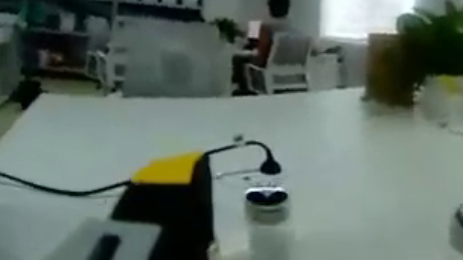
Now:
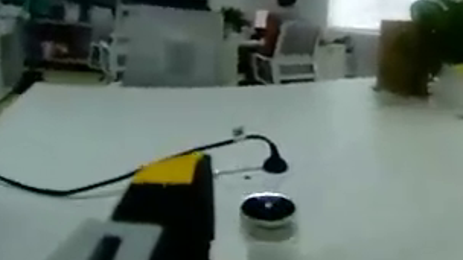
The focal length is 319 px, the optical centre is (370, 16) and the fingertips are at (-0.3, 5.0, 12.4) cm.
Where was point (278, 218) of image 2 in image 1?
[275, 203]
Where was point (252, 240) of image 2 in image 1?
[254, 224]
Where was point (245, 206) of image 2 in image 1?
[247, 196]
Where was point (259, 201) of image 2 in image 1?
[259, 193]
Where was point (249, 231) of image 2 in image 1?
[251, 216]
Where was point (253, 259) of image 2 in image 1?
[254, 243]
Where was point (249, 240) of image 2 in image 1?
[251, 224]
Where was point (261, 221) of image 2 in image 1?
[261, 206]
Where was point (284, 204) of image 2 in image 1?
[279, 194]
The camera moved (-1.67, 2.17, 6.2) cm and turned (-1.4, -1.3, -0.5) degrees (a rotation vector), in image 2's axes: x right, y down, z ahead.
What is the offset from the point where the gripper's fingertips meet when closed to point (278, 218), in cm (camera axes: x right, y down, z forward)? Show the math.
Match in image 1: (275, 203)
Lens distortion: too large to triangulate
Depth by eye ≈ 18.8 cm
Right of the camera ≈ -6.6 cm
Down from the camera ≈ 14.5 cm
Offset = (right, down, depth) − fingertips = (-6.6, 14.5, 18.8) − (-0.3, 5.0, 12.4) = (-6.3, 9.5, 6.4) cm
If I closed now, would that point be between the fingertips? no
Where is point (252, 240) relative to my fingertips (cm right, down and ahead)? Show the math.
Match in image 1: (254, 224)
Lens distortion: significant, but it mostly cancels in the depth
Corrected for the turn = (254, 224) rotated by (1.4, 1.3, 0.5) degrees = (262, 211)
Parallax in y = 211 − 240 = -29 px
Pixels from centre = 211 − 16 = 195 px
Depth = (focal length × move down − pixels from centre × move ahead) ÷ parallax = (319 × 2.17 − 195 × 6.2) ÷ (-29) = (692.23 − 1209) ÷ (-29) = -516.77 ÷ (-29) = 17.8 cm
Right of the camera ≈ -8.7 cm
Down from the camera ≈ 16.4 cm
Offset = (right, down, depth) − fingertips = (-8.7, 16.4, 17.8) − (-0.3, 5.0, 12.4) = (-8.4, 11.4, 5.4) cm
If I closed now, would that point be between the fingertips? no
